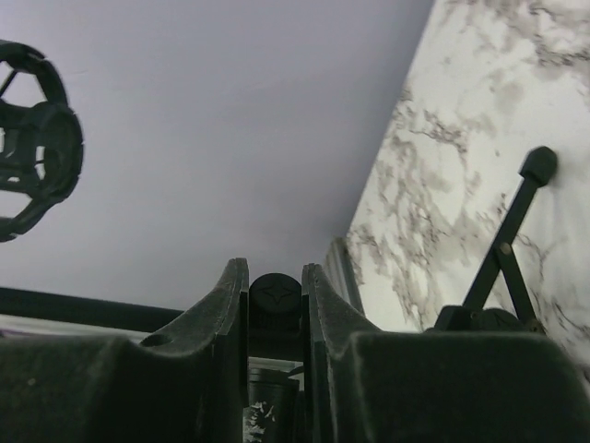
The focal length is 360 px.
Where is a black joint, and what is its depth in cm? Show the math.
Location: (539, 166)
Edges: (526, 157), (554, 173)
Size in pixels = √((554 - 526)² + (173 - 157)²) = 32 px
Real size ≈ 1.7 cm
Depth = focal length × real size / size in pixels = 360 × 1.7 / 32 = 19.1 cm
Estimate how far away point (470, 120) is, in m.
0.29
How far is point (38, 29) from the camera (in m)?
0.43
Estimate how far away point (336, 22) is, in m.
0.43
